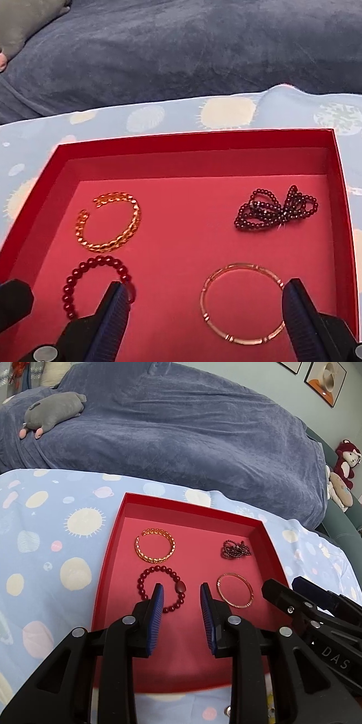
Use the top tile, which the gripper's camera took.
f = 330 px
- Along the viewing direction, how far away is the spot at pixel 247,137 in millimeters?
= 247
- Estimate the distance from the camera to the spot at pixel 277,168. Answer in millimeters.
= 261
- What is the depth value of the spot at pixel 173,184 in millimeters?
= 290
